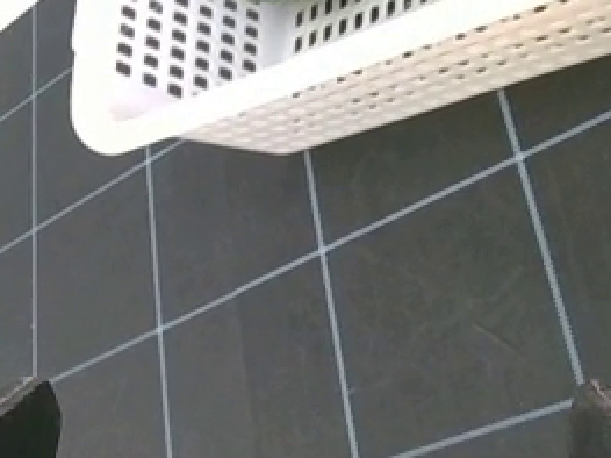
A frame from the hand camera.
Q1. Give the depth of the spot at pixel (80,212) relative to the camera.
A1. Approximately 563 millimetres.

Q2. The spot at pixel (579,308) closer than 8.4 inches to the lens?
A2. No

